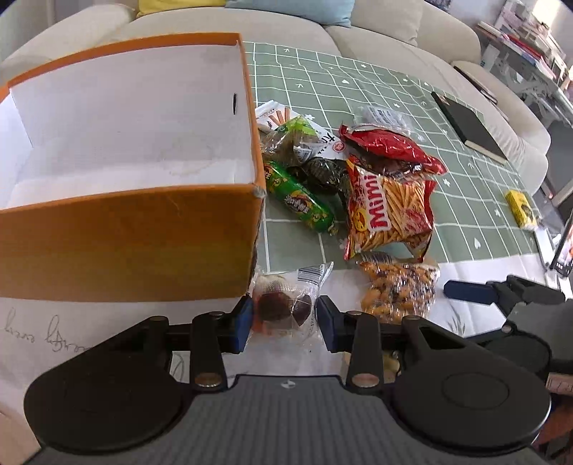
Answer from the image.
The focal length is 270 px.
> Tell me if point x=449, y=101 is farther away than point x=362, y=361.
Yes.
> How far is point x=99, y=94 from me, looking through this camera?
About 20.7 cm.
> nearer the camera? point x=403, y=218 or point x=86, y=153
Point x=403, y=218.
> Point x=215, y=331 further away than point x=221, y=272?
No.
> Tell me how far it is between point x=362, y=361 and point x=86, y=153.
About 33.2 cm.
